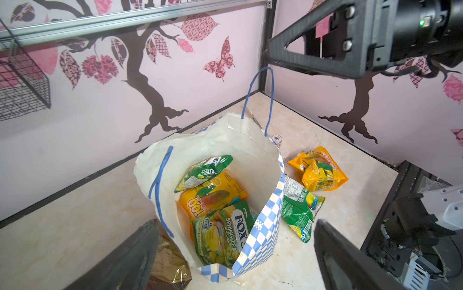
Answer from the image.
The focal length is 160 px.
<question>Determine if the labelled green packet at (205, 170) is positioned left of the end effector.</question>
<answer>Yes.</answer>
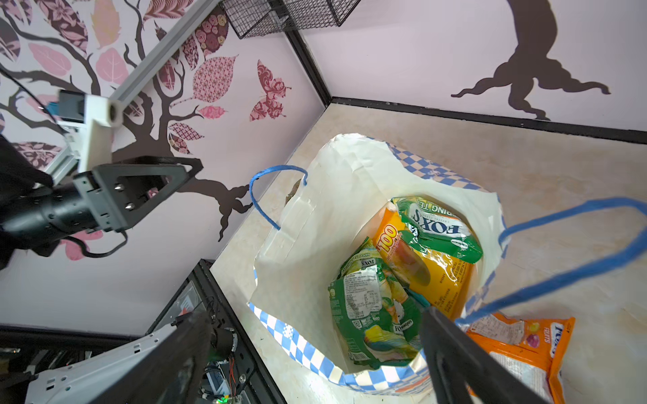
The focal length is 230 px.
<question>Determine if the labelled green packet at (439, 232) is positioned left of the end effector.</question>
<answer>No.</answer>
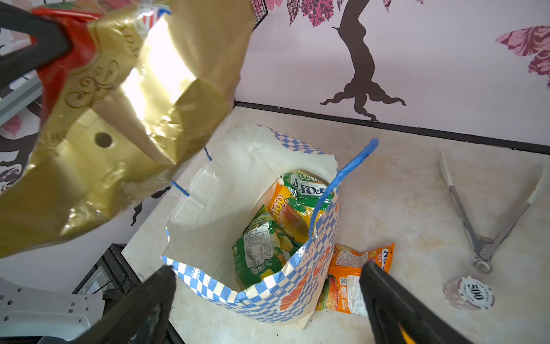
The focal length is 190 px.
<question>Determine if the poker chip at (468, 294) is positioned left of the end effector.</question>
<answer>No.</answer>
